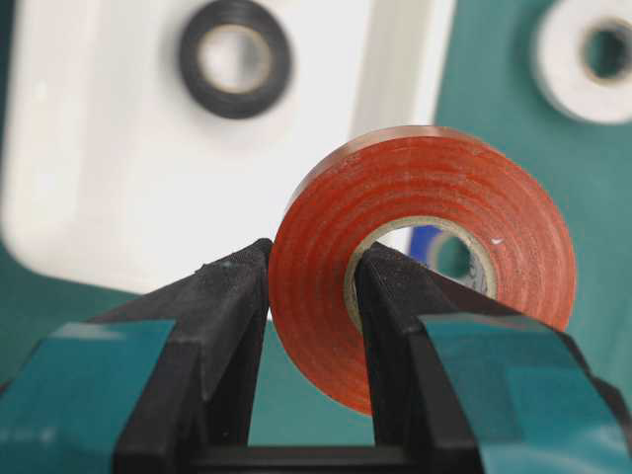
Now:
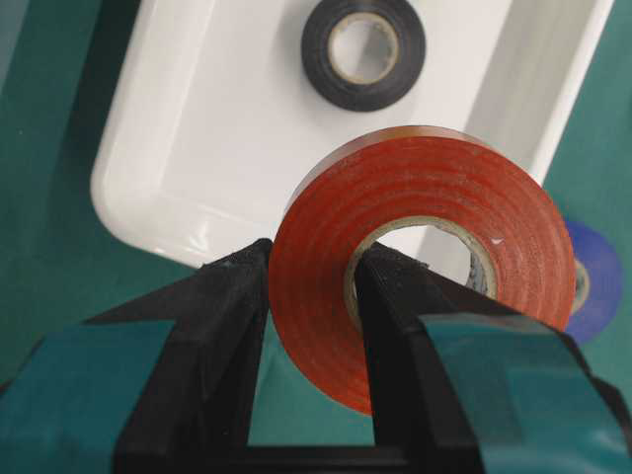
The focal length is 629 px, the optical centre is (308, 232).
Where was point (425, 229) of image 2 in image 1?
hidden
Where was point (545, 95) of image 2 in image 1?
[410, 79]
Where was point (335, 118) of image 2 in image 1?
[225, 127]
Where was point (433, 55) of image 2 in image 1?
[307, 56]
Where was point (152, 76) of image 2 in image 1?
[43, 112]
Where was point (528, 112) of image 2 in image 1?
[399, 97]
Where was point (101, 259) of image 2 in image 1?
[26, 290]
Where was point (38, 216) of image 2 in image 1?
out of view
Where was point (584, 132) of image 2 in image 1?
[461, 109]
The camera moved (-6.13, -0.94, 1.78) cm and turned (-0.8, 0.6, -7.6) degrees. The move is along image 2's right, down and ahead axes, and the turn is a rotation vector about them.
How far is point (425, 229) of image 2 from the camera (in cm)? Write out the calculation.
Match in image 1: hidden, so can't triangulate
Estimated depth: about 37.6 cm
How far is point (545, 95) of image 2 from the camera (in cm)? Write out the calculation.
Match in image 1: (410, 79)
Lens distortion: small
Without the rotation = (410, 79) rotated by (0.8, -0.6, 7.6) degrees = (424, 84)
Disparity in x = 424 - 545 = -121 px
Pixels from centre = 424 - 308 = 116 px
Depth = (focal length * move right - pixels from centre * move ahead) / disparity = (629 * (-6.13) - 116 * 1.78) / (-121) = (-3855.77 - 206.48) / (-121) = -4062.25 / (-121) = 33.6 cm
